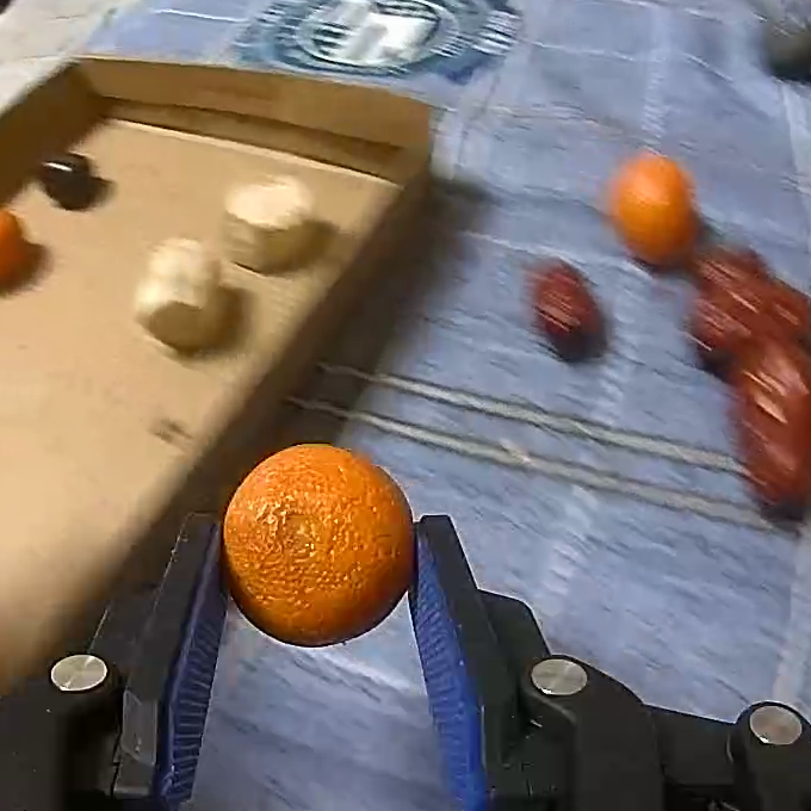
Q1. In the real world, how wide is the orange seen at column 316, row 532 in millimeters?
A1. approx. 29 mm

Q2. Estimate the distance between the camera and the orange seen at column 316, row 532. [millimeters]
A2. approx. 106 mm

